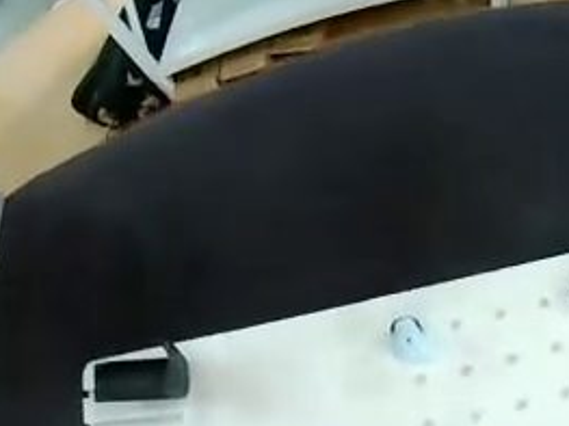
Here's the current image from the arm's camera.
Question: Give the depth of the spot at pixel (249, 234) relative to the camera. [cm]
Answer: 25.1 cm

Question: What's the depth of the spot at pixel (429, 135) in this frame? [cm]
Answer: 23.6 cm

Question: Depth reading at the spot at pixel (236, 405)? [cm]
Answer: 20.4 cm

